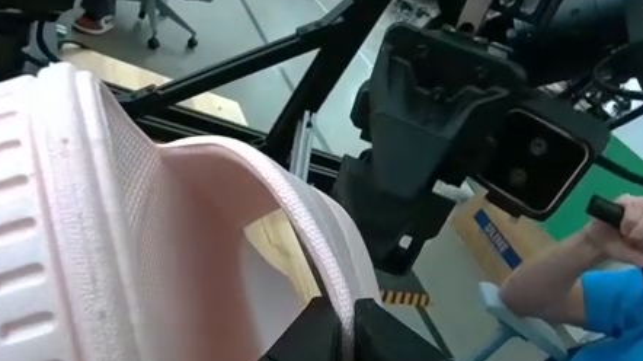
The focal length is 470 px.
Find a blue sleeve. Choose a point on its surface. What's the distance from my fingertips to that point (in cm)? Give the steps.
Where the fingertips would meet: pixel (350, 322), depth ~ 11.0 cm
Blue sleeve: pixel (616, 291), depth ~ 90.0 cm
Ahead = object depth - fingertip depth = 90.0 - 11.0 = 79.0 cm
Right of the fingertips ~ 58.5 cm
Down from the fingertips ~ 8.1 cm
Distance = sqrt(ahead**2 + right**2 + down**2) = sqrt(79.0**2 + 58.5**2 + 8.1**2) = 98.6 cm
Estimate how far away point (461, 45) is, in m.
0.205
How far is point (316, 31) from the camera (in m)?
0.598
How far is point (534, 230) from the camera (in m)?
3.094
